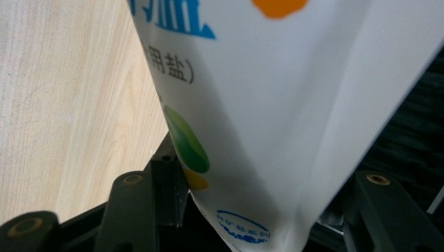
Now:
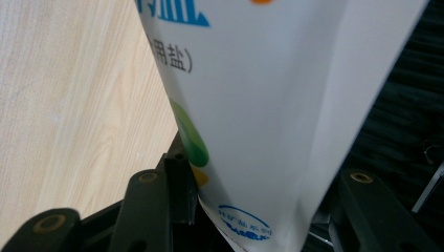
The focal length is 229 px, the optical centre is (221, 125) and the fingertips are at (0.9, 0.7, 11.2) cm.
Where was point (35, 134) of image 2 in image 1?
[50, 135]
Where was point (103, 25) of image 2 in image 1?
[111, 22]
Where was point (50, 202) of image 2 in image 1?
[69, 200]
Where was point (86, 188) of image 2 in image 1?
[102, 186]
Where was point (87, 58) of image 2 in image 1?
[97, 56]
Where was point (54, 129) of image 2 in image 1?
[69, 129]
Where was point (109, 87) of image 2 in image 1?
[120, 85]
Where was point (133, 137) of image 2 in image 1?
[146, 134]
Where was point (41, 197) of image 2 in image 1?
[60, 196]
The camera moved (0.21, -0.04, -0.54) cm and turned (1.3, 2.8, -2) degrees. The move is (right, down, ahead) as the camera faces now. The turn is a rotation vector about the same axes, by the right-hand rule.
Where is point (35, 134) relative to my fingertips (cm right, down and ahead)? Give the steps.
Same point in image 1: (50, 135)
Lens distortion: small
With the camera's turn undone = (50, 135) rotated by (-1.3, -2.8, 2) degrees = (31, 134)
Parallax in x = 31 - 35 = -4 px, too small to triangulate
Depth: about 17.2 cm
Right of the camera: about -14.2 cm
Down from the camera: about 0.7 cm
From the fingertips = (right, down, depth) - fingertips = (-14.2, 0.7, 17.2) - (0.9, 0.7, 11.2) = (-15.1, 0.0, 6.0) cm
Between the fingers? no
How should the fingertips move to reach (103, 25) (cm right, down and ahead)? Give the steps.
Same point in image 1: (111, 22)
Lens distortion: small
With the camera's turn undone = (111, 22) rotated by (-1.3, -2.8, 2) degrees = (102, 22)
Parallax in y = 22 - 25 = -3 px, too small to triangulate
Depth: about 18.8 cm
Right of the camera: about -9.9 cm
Down from the camera: about -8.3 cm
From the fingertips = (right, down, depth) - fingertips = (-9.9, -8.3, 18.8) - (0.9, 0.7, 11.2) = (-10.8, -9.0, 7.6) cm
Between the fingers? no
